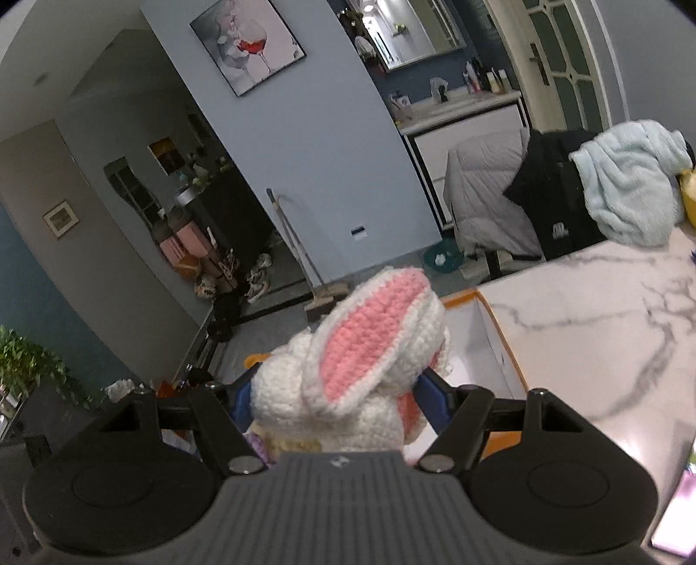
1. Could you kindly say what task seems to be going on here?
The gripper seems to be picking up or moving a soft toy near an open white container with orange edges.
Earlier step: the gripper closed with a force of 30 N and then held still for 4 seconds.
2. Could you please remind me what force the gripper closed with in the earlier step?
30 N
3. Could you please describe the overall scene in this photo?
The photo shows a tilted view of a home interior, with a gripper holding a white and pink plush item in the foreground. A marble-patterned table is on the right, with garments draped beside it. In the background there are a washbasin with a mirror, a picture on a pale wall, and a hallway with shoes and suitcases.
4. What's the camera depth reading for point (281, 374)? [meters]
About 0.110 m.
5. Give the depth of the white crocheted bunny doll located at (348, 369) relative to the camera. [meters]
Estimated at 0.104 m.
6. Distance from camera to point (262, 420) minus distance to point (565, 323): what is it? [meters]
Something like -0.305 m.
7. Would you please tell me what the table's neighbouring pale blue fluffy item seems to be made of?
Soft, fleecy fabric
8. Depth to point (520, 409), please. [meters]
0.081 m from the camera.
